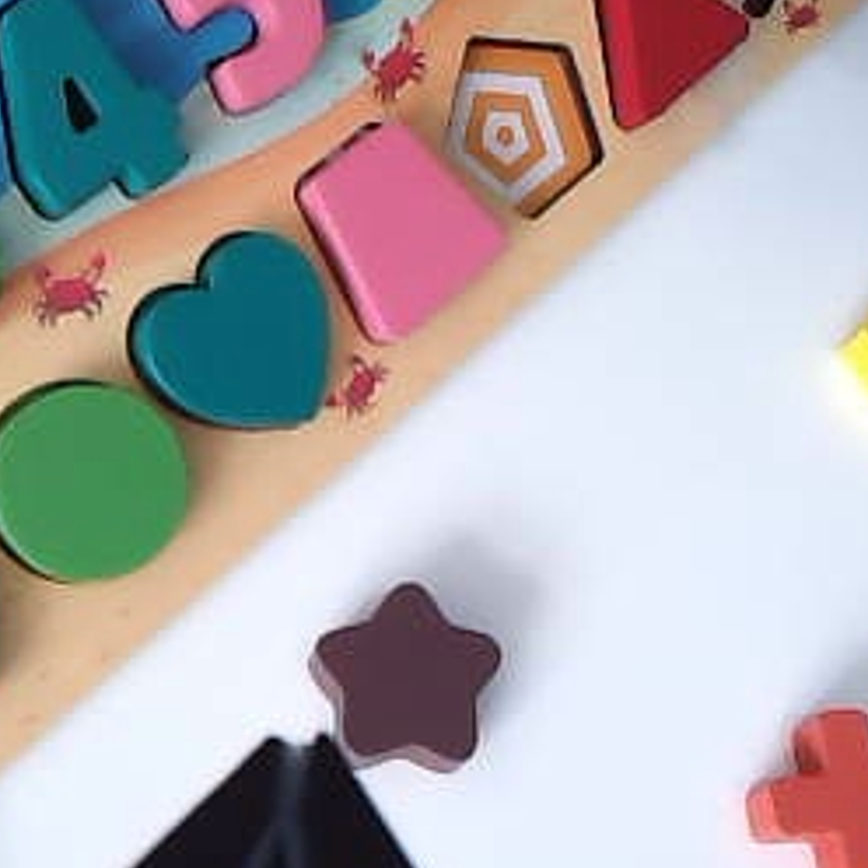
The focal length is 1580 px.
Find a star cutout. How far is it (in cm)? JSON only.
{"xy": [404, 677], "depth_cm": 27.6}
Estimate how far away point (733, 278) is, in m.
0.327
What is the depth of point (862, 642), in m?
0.307
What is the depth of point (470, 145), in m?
0.308
